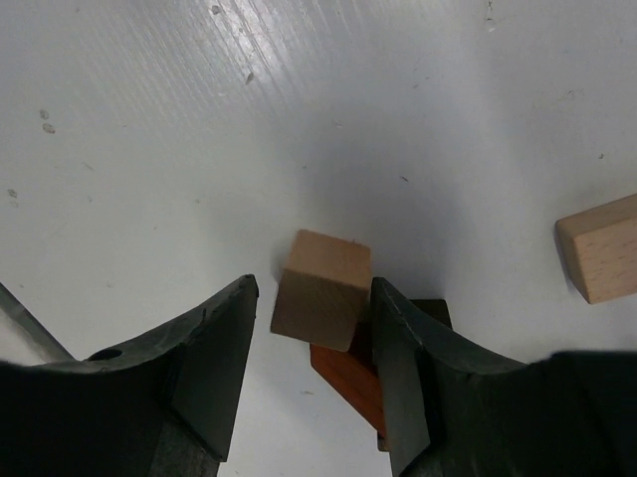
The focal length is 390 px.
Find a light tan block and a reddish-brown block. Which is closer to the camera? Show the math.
Light tan block: pixel (320, 288), depth ≈ 13.2 cm
Reddish-brown block: pixel (343, 383), depth ≈ 16.0 cm
Depths: 13.2 < 16.0
Closer to the camera: light tan block
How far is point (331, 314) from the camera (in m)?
0.136
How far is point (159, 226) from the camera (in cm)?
16.4
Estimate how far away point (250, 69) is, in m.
0.131
